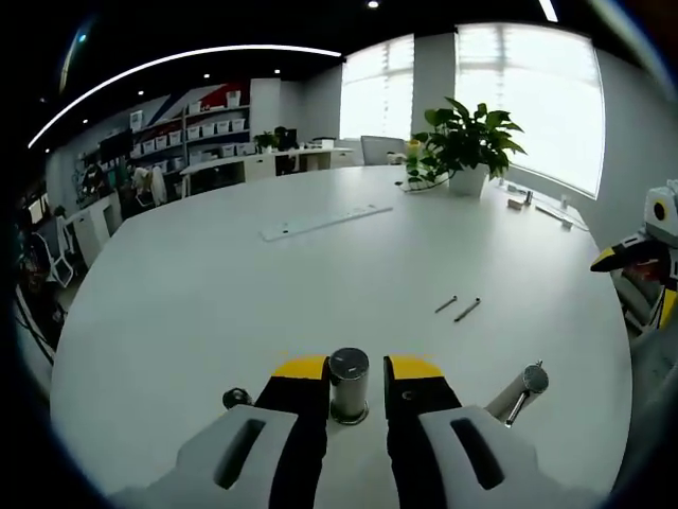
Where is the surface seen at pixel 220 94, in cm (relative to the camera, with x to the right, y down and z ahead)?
(-302.4, -373.3, 339.3)

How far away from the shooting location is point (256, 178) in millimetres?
2400

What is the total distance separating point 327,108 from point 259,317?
15.828ft

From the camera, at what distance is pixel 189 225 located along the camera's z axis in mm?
413

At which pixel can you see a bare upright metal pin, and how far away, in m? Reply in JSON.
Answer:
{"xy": [349, 385], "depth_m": 0.095}

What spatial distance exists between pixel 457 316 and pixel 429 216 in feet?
1.010

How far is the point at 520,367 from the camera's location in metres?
0.146

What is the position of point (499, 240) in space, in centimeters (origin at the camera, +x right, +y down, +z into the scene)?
(29.7, -3.9, 38.8)

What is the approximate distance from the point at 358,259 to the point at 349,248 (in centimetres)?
3.2

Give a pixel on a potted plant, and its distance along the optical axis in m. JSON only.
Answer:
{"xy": [466, 143], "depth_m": 0.608}

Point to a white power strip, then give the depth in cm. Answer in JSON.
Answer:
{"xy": [323, 222], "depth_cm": 41.8}

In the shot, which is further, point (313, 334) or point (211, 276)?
point (211, 276)

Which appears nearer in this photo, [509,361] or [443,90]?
[509,361]

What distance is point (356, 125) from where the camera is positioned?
11.150 feet

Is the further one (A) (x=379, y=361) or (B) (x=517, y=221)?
(B) (x=517, y=221)

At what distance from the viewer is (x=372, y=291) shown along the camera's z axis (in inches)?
9.73

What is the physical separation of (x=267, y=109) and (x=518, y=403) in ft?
18.735

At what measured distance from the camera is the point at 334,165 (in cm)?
299.9

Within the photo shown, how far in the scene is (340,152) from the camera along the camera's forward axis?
9.681ft

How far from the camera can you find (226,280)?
25.0 cm
